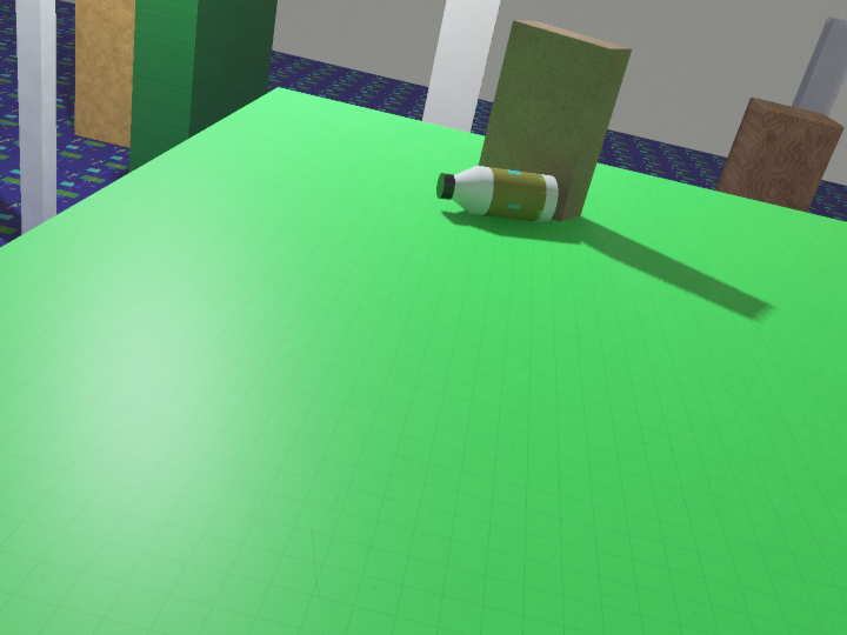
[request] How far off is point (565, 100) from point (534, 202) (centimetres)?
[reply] 12.9cm.
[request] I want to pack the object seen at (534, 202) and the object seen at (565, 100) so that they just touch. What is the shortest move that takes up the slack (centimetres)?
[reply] 0.5cm.
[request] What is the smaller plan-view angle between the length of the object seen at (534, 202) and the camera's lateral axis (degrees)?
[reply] 13 deg.
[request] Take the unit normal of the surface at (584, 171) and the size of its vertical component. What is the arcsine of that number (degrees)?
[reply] 0 deg.
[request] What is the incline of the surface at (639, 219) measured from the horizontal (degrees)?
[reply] 0 deg.
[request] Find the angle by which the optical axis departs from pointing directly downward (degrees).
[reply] 63 deg.
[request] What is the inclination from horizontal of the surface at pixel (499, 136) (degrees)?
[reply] 90 deg.
